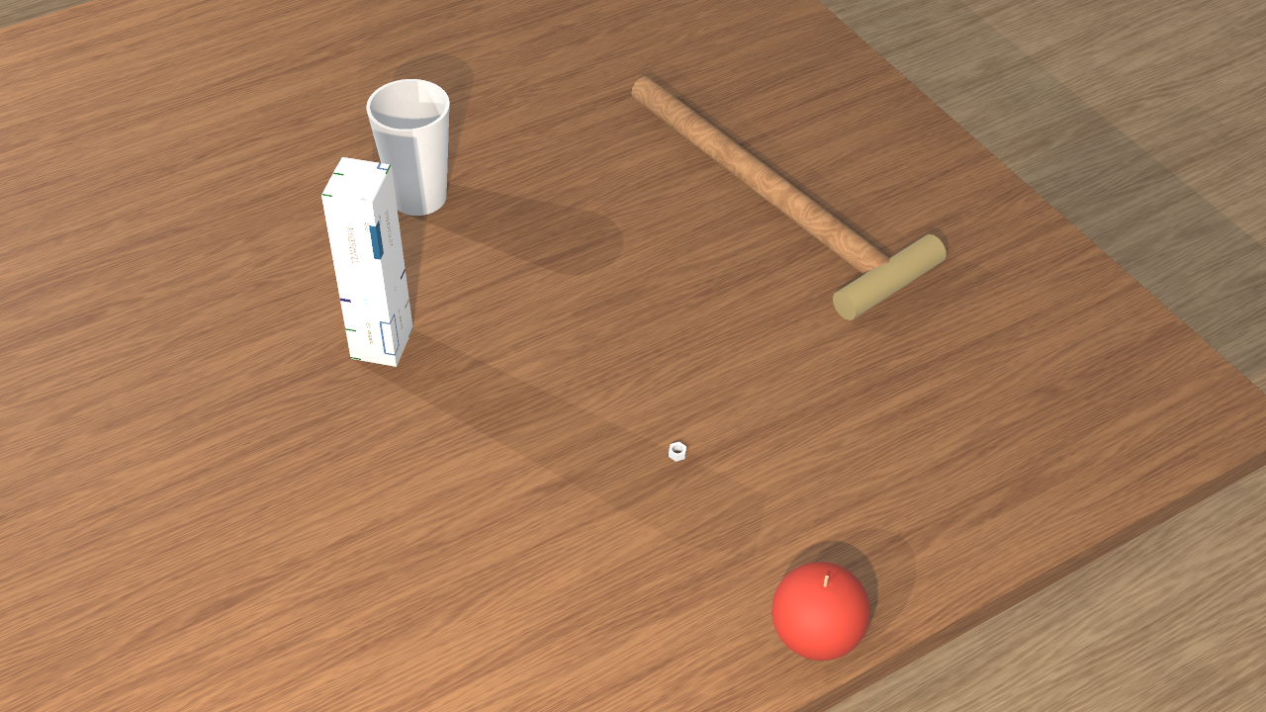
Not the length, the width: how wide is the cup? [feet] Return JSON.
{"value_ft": 0.2}
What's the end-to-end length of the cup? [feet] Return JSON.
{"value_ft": 0.4}
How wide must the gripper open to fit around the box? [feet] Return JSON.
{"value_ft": 0.2}
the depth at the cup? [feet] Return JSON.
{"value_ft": 4.5}
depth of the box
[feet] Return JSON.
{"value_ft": 4.0}
